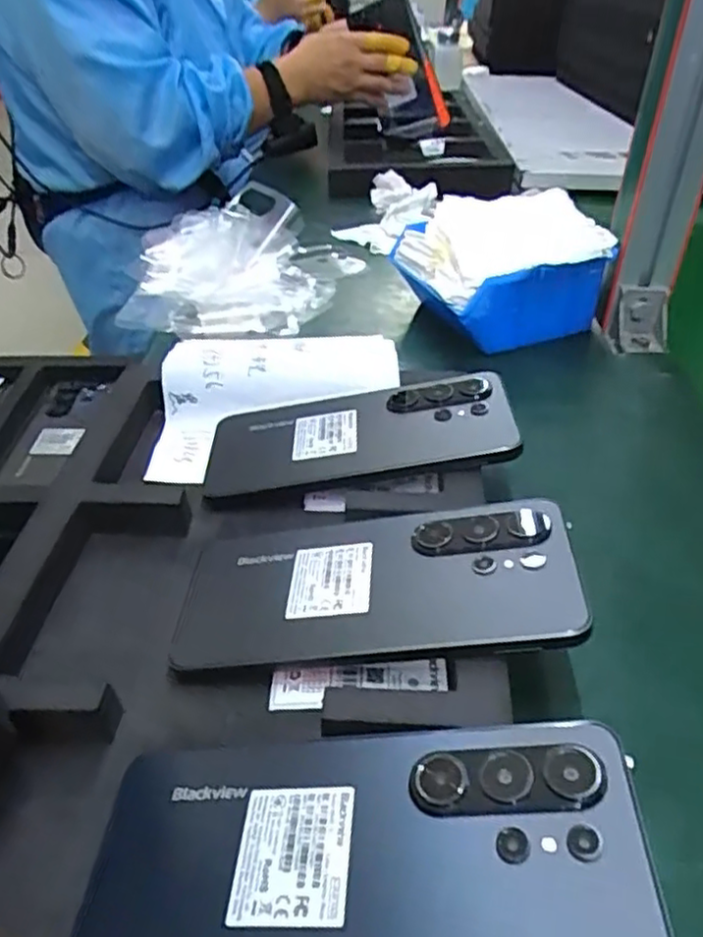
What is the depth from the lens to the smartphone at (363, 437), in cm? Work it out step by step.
Edge pixels: (208, 461), (512, 413)
Real span parallel to the image plane: about 17.0 cm
Apparent span = sqrt((512 - 208)^2 + (461 - 413)^2) = 308 px
Focal length: about 700 px
Distance = focal length * real span / apparent span = 700 * 17.0 / 308 = 38.6 cm
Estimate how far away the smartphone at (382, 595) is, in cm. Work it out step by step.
Edge pixels: (181, 611), (581, 581)
Real span parallel to the image plane: about 17.3 cm
Apparent span = sqrt((581 - 181)^2 + (611 - 581)^2) = 401 px
Distance = focal length * real span / apparent span = 700 * 17.3 / 401 = 30.2 cm
